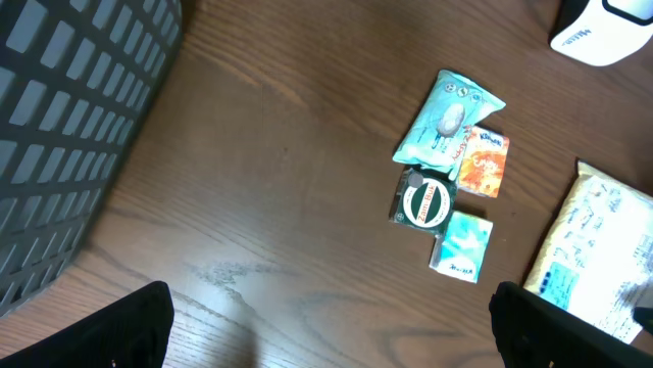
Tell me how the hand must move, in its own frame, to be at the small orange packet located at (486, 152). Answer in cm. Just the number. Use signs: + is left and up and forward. -18.1, -6.3, 28.7
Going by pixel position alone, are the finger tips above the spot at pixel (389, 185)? No
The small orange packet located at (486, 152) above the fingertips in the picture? Yes
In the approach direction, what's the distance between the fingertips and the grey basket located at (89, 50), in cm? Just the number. 15.3
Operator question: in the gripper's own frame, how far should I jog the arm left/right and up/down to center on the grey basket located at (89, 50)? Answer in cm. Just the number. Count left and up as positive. 15.2, 5.7
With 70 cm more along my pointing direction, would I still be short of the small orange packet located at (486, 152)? No
